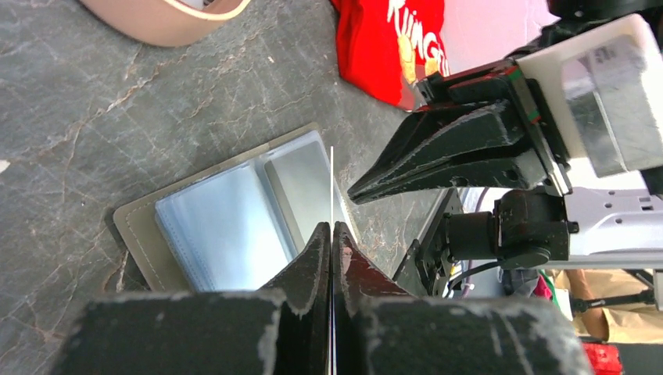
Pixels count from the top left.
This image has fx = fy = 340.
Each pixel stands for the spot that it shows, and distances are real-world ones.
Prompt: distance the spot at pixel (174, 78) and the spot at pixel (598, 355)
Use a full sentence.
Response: The distance separating the spot at pixel (174, 78) and the spot at pixel (598, 355) is roughly 3.297 metres.

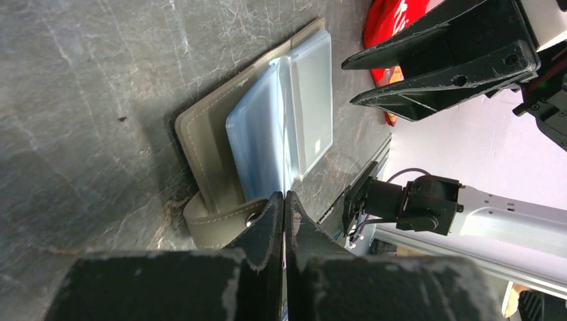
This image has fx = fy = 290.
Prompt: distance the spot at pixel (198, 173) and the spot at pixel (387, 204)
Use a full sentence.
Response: The distance separating the spot at pixel (198, 173) and the spot at pixel (387, 204) is roughly 0.403 metres.

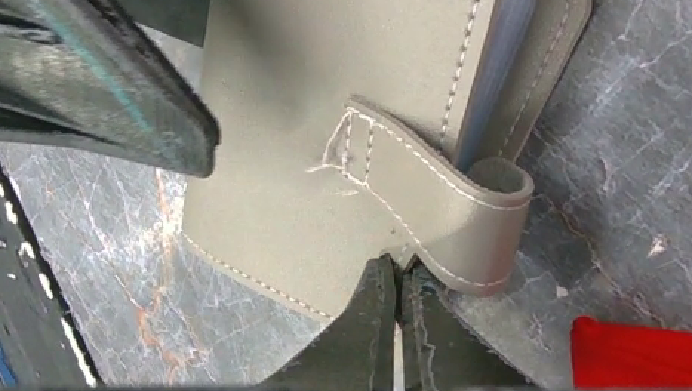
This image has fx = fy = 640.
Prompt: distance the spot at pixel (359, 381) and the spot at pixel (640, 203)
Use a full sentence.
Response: The distance separating the spot at pixel (359, 381) and the spot at pixel (640, 203) is roughly 0.081 metres.

